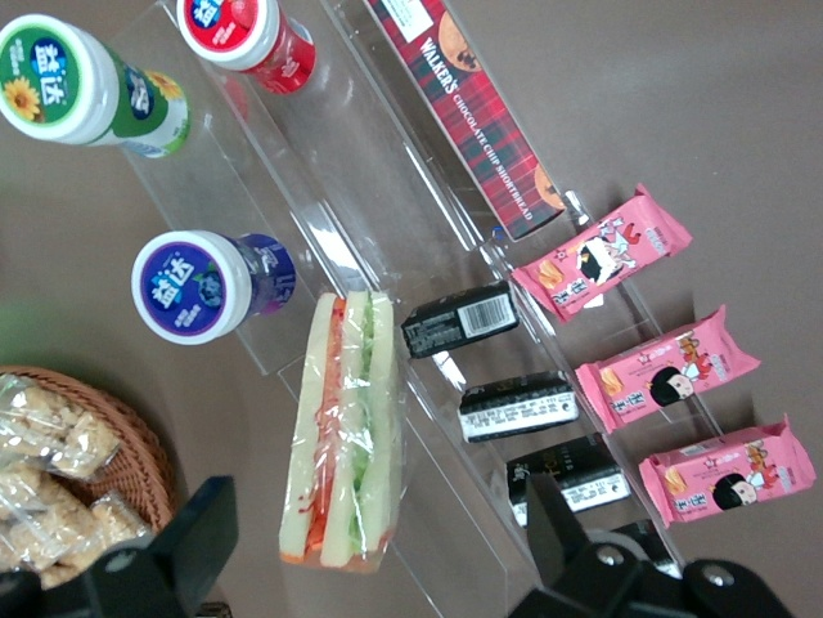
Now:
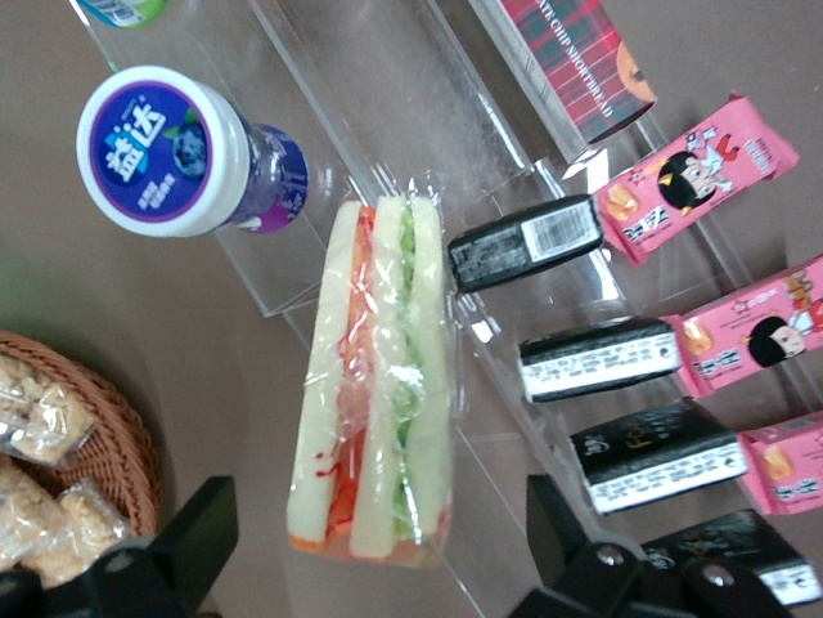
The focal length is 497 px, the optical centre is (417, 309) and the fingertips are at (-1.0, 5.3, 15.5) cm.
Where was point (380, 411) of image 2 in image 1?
[343, 467]
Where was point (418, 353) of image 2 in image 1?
[371, 421]
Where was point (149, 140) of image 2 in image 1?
[182, 282]
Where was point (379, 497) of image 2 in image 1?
[340, 526]
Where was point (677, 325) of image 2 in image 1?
[595, 372]
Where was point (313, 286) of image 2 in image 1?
[299, 354]
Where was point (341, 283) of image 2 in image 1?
[318, 366]
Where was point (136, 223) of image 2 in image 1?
[173, 336]
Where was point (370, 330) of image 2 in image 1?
[338, 404]
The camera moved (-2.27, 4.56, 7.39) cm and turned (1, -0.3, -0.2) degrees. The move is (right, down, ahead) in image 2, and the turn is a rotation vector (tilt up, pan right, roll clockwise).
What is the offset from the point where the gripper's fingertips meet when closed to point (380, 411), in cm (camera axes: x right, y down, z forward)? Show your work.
In image 1: (343, 467)
Lens distortion: small
Without the rotation = (343, 467) rotated by (-1, 0.3, 0.2) degrees = (345, 476)
Parallax in y = 476 - 411 = 65 px
Pixels from centre = 476 - 309 = 167 px
Depth = (focal length * move down - pixels from centre * move ahead) / parallax = (497 * 4.56 - 167 * 7.39) / 65 = (2266.32 - 1234.13) / 65 = 1032.19 / 65 = 15.9 cm
Right of the camera = (x - centre x) * depth / focal length = (380 - 417) * 15.9 / 497 = -1.2 cm
Down from the camera = (y - centre y) * depth / focal length = (411 - 309) * 15.9 / 497 = 3.3 cm
Offset = (right, down, depth) - fingertips = (-1.2, 3.3, 15.9) - (-1.0, 5.3, 15.5) = (-0.2, -2.0, 0.4) cm
If I closed now, would that point be between the fingertips? no
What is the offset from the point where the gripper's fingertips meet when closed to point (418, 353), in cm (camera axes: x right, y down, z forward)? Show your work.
In image 1: (371, 421)
Lens distortion: small
Without the rotation = (371, 421) rotated by (-1, 0.3, 0.2) degrees = (373, 430)
Parallax in y = 430 - 353 = 77 px
Pixels from centre = 430 - 309 = 121 px
Depth = (focal length * move down - pixels from centre * move ahead) / parallax = (497 * 4.56 - 121 * 7.39) / 77 = (2266.32 - 894.19) / 77 = 1372.13 / 77 = 17.8 cm
Right of the camera = (x - centre x) * depth / focal length = (418 - 417) * 17.8 / 497 = 0.0 cm
Down from the camera = (y - centre y) * depth / focal length = (353 - 309) * 17.8 / 497 = 1.6 cm
Offset = (right, down, depth) - fingertips = (0.0, 1.6, 17.8) - (-1.0, 5.3, 15.5) = (1.0, -3.7, 2.3) cm
If I closed now, would that point be between the fingertips? no
